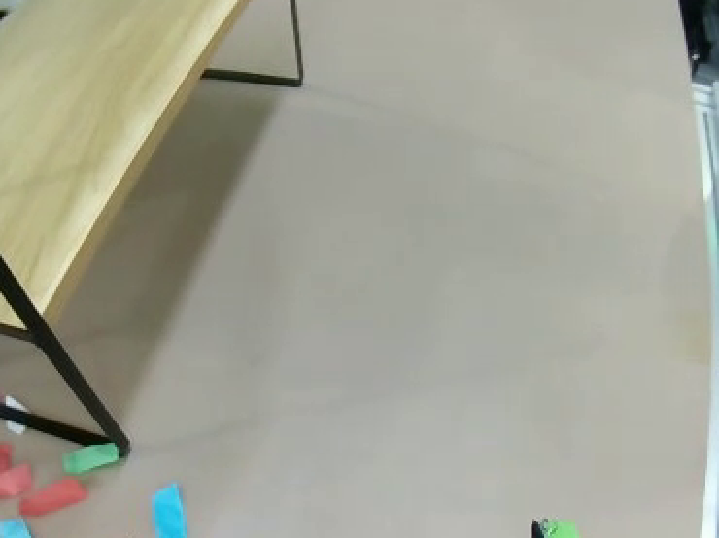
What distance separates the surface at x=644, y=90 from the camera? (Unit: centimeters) 68.4 cm.
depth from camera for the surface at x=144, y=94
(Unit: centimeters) 43.4 cm.
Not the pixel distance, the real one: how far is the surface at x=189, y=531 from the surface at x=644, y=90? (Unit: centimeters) 60.2 cm.
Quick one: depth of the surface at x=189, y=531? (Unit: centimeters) 42.2 cm.
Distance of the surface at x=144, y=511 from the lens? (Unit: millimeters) 429 mm.
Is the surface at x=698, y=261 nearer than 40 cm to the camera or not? No.
